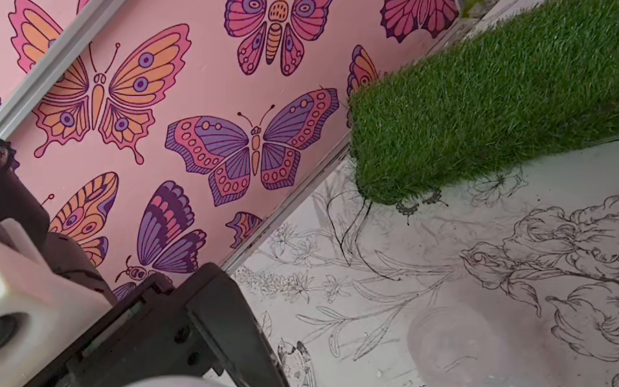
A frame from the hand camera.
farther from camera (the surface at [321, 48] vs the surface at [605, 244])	The surface at [321, 48].
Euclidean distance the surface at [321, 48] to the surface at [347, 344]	0.43 meters.
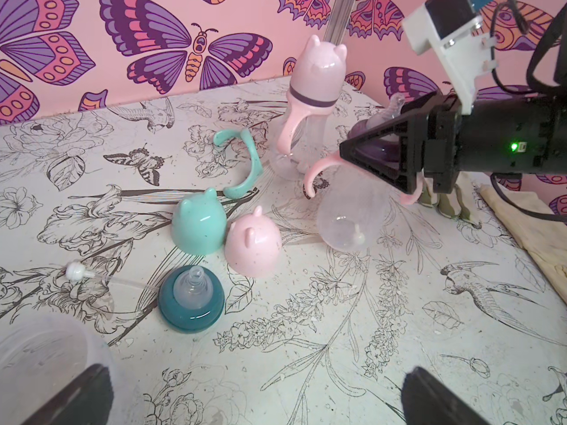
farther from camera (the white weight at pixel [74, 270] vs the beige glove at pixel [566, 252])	The beige glove.
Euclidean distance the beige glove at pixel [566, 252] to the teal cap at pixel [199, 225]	0.57 meters.
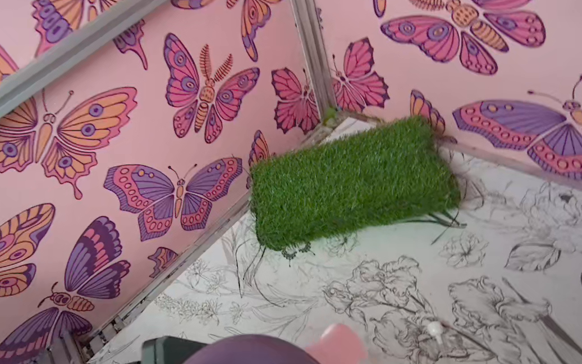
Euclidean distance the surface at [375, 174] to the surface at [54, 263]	0.58 meters.
